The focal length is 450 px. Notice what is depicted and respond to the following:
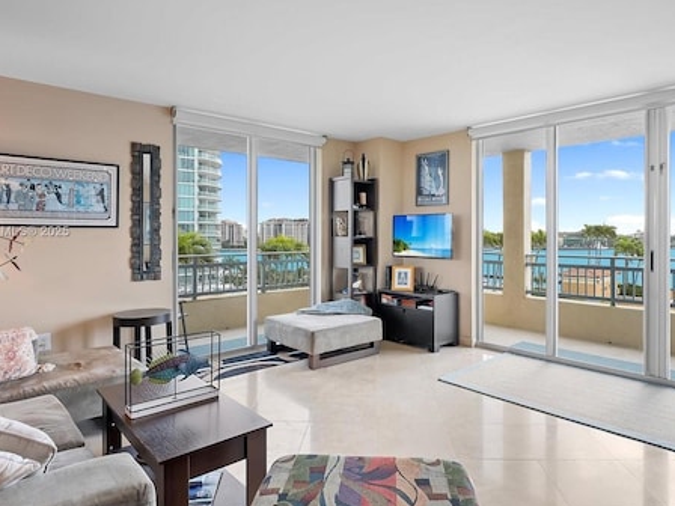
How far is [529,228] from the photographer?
4.86 metres

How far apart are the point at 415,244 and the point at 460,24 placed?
3.23m

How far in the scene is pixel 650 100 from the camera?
356cm

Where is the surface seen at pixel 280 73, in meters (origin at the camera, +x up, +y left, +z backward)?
(1.34, 0.41, -3.31)

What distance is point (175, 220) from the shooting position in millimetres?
4371

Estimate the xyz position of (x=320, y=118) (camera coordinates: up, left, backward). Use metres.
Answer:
(1.40, 0.17, -4.61)

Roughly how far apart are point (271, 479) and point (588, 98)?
12.7ft

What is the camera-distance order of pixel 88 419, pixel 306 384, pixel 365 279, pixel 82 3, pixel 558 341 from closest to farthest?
pixel 82 3 < pixel 88 419 < pixel 306 384 < pixel 558 341 < pixel 365 279

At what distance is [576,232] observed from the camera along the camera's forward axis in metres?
4.31

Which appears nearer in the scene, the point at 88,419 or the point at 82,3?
the point at 82,3

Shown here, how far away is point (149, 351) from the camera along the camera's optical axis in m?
4.19

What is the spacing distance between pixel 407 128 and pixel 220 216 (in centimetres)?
226

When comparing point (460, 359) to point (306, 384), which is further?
point (460, 359)

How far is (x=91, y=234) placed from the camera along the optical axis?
390 cm

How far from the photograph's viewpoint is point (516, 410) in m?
3.27

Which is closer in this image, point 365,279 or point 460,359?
point 460,359

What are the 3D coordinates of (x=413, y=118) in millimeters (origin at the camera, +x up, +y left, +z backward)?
(1388, -788, -4536)

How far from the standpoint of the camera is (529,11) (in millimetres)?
2294

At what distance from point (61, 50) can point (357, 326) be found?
3.29 m

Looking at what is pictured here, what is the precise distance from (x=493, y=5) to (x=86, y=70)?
281 centimetres

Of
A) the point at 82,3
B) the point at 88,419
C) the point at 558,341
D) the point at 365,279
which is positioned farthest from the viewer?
the point at 365,279

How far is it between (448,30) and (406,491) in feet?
7.75

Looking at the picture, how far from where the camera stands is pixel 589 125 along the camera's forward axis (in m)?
4.12
